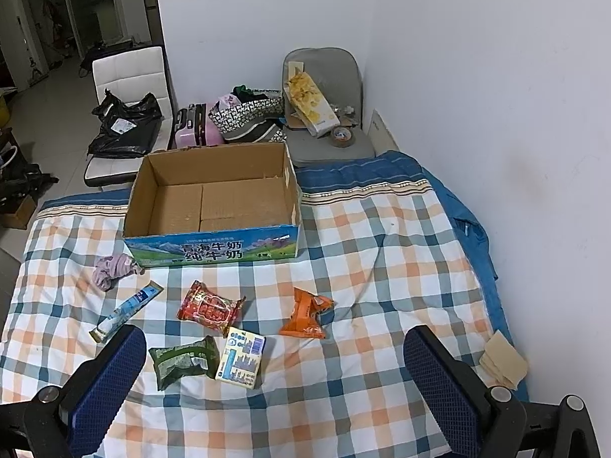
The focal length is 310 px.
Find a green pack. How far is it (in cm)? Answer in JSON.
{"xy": [184, 361], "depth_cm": 47.3}
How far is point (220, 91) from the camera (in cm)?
146.9
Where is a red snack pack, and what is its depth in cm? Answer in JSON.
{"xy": [209, 307], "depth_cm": 55.4}
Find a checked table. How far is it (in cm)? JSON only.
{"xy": [377, 400], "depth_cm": 47.8}
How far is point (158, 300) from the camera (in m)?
0.580
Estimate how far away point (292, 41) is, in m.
1.267
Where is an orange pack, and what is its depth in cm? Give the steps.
Pixel: (307, 312)
Edge pixels: (300, 338), (314, 294)
Apparent size = sqrt((314 - 300)**2 + (338 - 294)**2) = 46 px
True size ~ 8.2 cm
Depth = focal length * true size / apparent size = 310 * 8.2 / 46 = 55.3 cm
